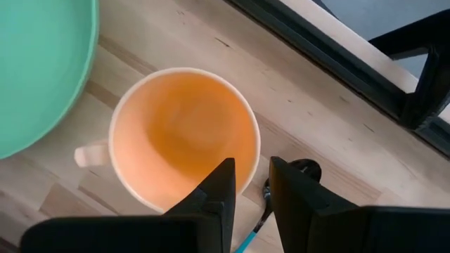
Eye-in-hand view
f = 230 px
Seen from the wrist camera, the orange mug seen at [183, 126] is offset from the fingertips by 4.8 centimeters to the left.
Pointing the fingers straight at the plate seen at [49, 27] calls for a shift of 17.4 centimeters to the left and 6.9 centimeters up.
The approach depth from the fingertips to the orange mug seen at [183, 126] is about 8.3 centimeters.
